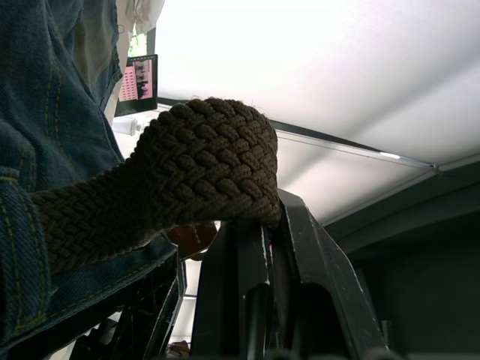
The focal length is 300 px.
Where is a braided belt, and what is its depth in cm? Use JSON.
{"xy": [180, 180], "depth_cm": 7.0}
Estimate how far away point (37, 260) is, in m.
0.07
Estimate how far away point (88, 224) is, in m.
0.08
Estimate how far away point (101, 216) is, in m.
0.08
